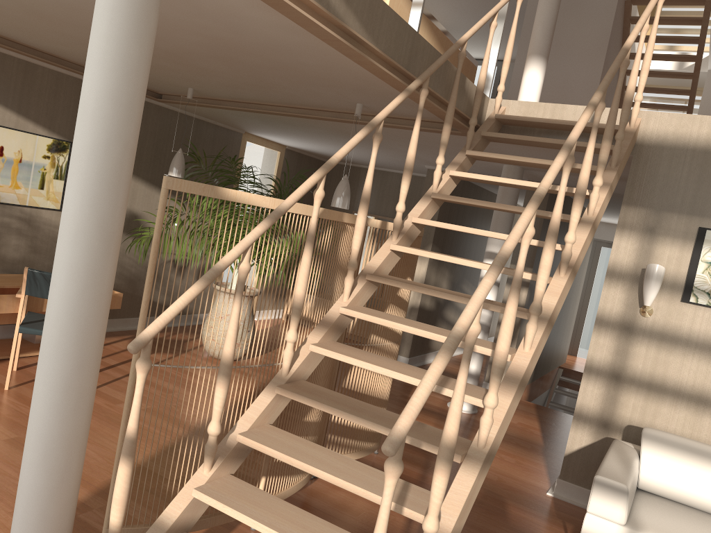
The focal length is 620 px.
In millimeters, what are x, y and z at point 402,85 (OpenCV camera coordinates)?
(262, -1012, 3445)

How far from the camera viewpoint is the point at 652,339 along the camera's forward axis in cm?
404

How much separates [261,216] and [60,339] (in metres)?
3.81

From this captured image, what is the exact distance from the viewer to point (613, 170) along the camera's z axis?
367 centimetres

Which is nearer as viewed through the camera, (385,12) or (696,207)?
(385,12)

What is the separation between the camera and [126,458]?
2.02 metres

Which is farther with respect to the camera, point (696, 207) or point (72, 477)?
point (696, 207)

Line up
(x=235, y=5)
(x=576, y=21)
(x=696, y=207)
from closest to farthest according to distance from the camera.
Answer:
(x=235, y=5)
(x=696, y=207)
(x=576, y=21)

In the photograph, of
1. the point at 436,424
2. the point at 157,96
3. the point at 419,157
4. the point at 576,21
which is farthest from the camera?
the point at 576,21

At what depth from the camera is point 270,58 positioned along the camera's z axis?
12.3ft

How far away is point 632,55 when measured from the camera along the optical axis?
855 centimetres

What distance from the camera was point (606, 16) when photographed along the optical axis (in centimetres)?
766

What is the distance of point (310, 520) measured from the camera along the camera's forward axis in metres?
2.26

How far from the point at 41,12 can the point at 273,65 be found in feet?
4.68

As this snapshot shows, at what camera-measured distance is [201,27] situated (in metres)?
3.35

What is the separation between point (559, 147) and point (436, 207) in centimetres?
99

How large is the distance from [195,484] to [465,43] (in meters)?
2.87

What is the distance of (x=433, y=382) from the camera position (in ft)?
5.44

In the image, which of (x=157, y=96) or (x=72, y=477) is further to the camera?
(x=157, y=96)

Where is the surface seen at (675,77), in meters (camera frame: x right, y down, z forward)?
(4.45, -2.64, 8.58)

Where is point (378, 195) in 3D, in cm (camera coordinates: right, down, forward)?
(33, -102, 879)

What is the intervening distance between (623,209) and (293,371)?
264cm

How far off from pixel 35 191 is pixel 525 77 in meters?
4.53
